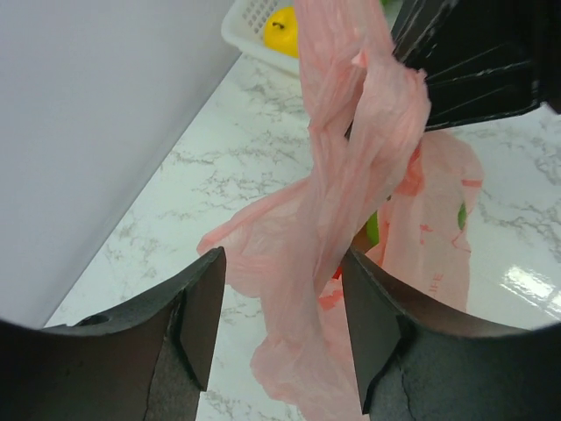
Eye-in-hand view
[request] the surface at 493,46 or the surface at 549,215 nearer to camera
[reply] the surface at 493,46
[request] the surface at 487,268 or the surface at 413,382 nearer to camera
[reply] the surface at 413,382
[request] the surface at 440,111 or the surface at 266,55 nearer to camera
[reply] the surface at 440,111
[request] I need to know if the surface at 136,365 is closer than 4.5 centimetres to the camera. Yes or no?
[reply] no
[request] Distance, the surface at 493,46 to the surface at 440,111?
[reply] 3.2 centimetres
